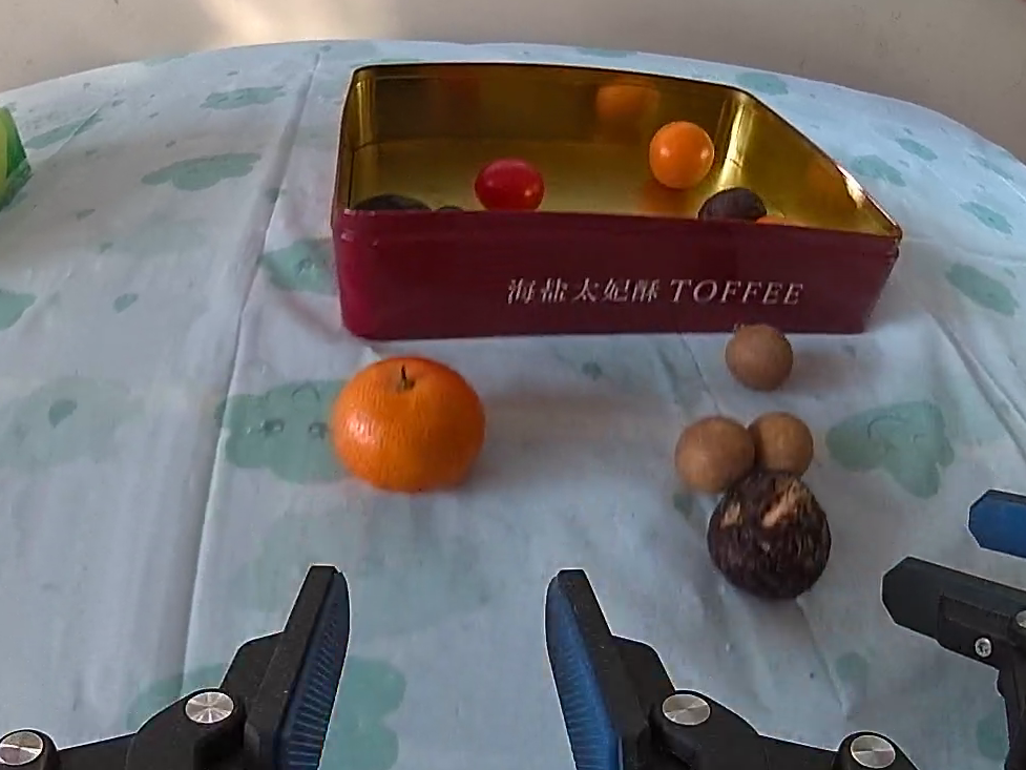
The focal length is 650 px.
Suppose this photo were printed on window glass so it reads correctly from indoors. Seen from outdoors, is the red tomato @ (506, 186) to the left or right of the dark wrinkled fruit @ (769, 532)?
Right.
If arms enter from the left and right edges of the photo and the nearer arm always does the grasp, should the right arm take the dark wrinkled fruit @ (769, 532)?
Yes.
Were the photo printed and hung upside down on a wall, which of the red tomato @ (506, 186) or the dark wrinkled fruit @ (769, 532) would be seen nearer the ceiling?
The dark wrinkled fruit.
Pulled directly away from the camera, would the large orange @ (407, 428) lead the way ahead of the red tomato @ (506, 186)?
No.
